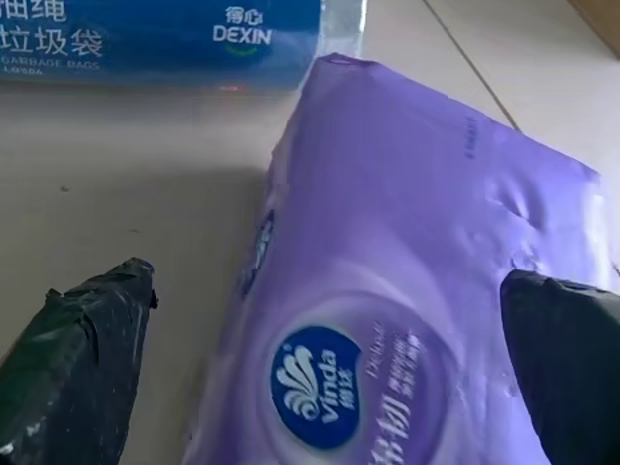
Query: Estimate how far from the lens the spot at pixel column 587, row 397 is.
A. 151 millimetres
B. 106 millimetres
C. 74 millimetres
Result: C
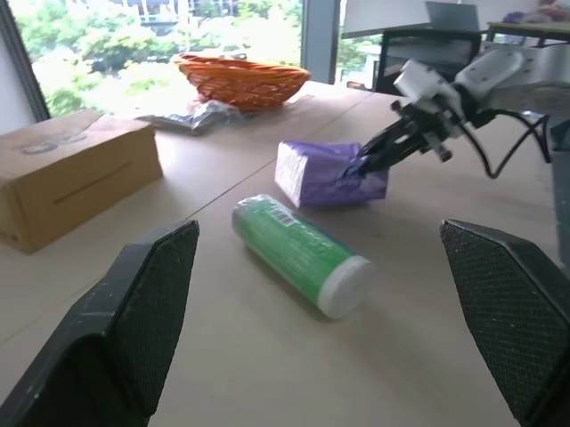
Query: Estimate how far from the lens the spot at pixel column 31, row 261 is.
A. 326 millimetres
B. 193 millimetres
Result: A
